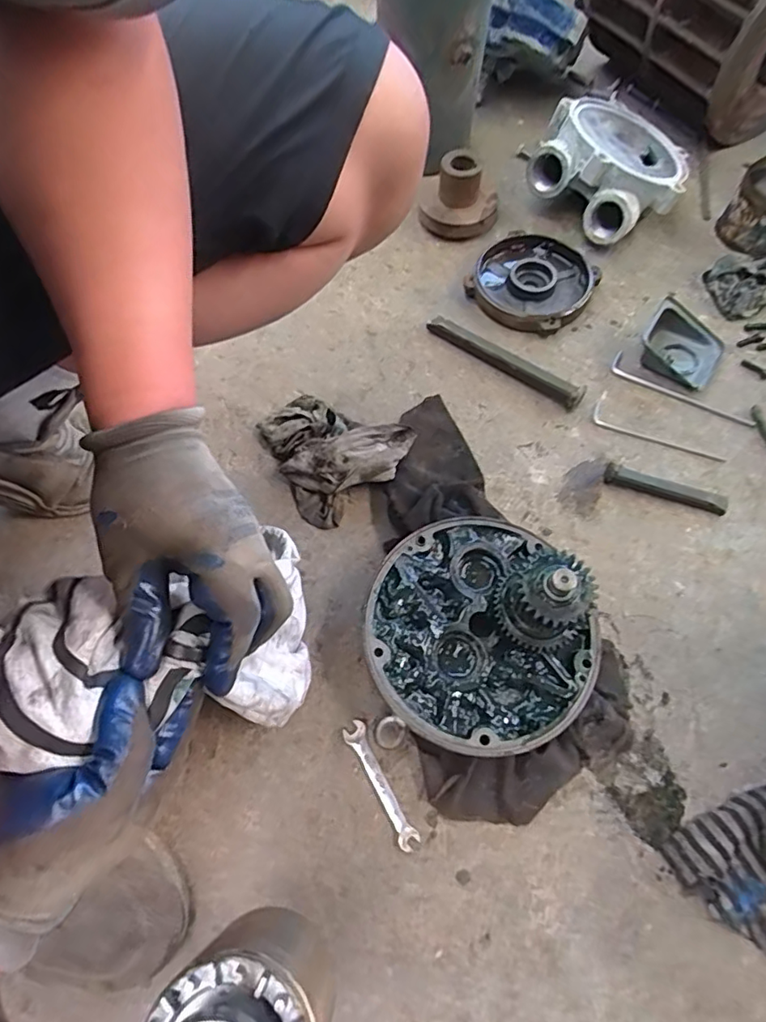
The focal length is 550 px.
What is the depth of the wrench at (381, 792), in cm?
49.9
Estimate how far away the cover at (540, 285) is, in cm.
76.5
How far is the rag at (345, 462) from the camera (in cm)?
63.1
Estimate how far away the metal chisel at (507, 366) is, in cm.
69.5
